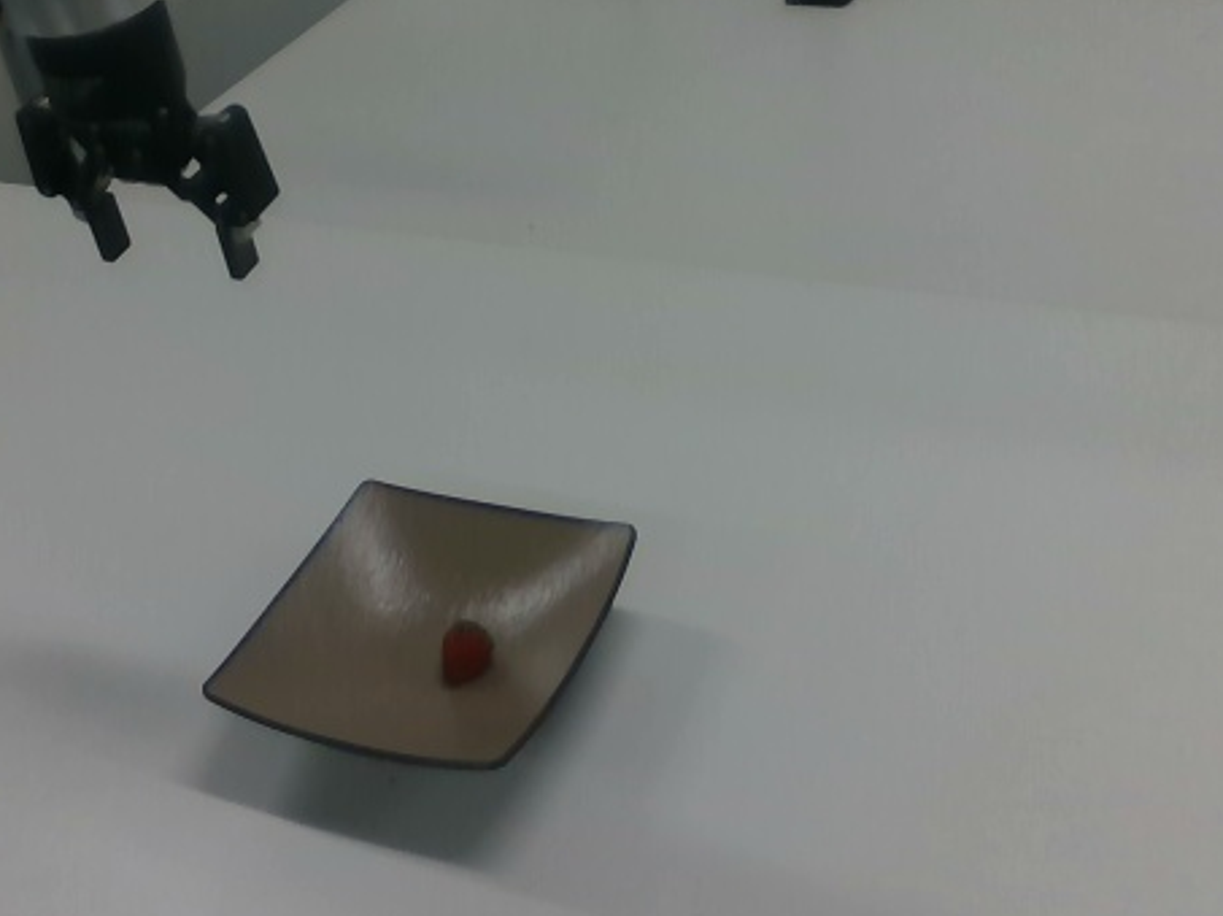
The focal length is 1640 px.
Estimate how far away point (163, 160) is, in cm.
89.2
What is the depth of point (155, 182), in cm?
91.1
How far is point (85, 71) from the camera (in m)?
0.84
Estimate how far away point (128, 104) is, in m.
0.86
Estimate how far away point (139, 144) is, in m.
0.89
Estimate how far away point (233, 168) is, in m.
0.88
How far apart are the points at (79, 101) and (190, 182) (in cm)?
7.5
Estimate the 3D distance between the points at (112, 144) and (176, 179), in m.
0.04
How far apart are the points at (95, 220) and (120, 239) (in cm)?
2.6
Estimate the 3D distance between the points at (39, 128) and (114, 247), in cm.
8.8
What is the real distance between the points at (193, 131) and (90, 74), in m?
0.06
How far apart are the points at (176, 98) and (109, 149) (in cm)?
5.5
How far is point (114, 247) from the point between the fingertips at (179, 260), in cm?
4.3
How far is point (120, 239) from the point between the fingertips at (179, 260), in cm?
4.4
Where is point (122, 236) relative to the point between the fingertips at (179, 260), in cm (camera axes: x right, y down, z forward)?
-3.7, -1.5, 1.8
